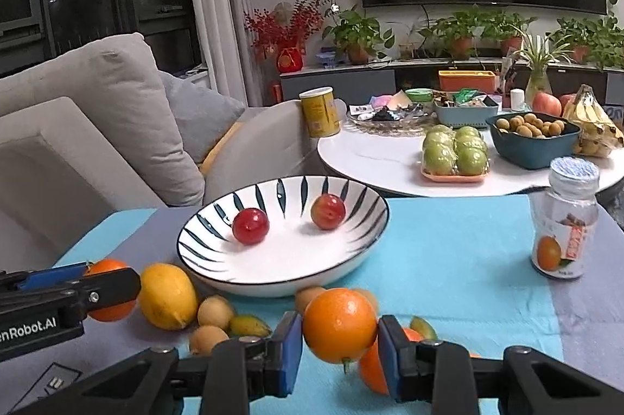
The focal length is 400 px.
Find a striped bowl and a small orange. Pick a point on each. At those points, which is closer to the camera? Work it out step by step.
Striped bowl: at (297, 255), depth ≈ 34.4 cm
Small orange: at (339, 324), depth ≈ 13.6 cm
Comparison: 13.6 < 34.4
Answer: small orange
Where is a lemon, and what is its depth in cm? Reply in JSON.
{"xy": [167, 299], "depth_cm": 26.0}
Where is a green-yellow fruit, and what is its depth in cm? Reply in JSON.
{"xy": [242, 326], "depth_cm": 25.9}
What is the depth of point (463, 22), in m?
2.10
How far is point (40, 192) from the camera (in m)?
0.56
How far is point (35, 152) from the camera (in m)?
0.45
